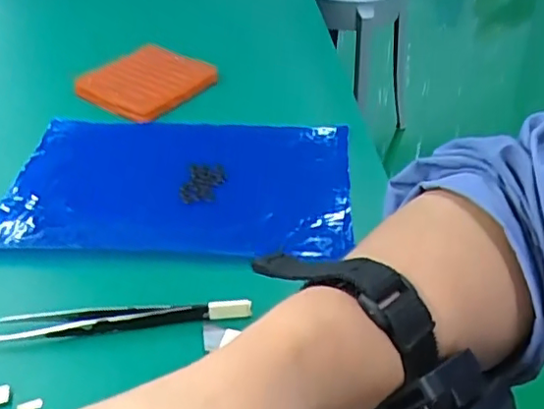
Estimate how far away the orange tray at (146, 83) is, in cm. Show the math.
Edge pixels: (74, 89), (218, 75)
Actual span ~ 11.9 cm
Apparent span = sqrt((218 - 74)**2 + (89 - 75)**2) = 145 px
Focal length ~ 600 px
Distance = focal length * actual span / apparent span = 600 * 11.9 / 145 = 49.2 cm
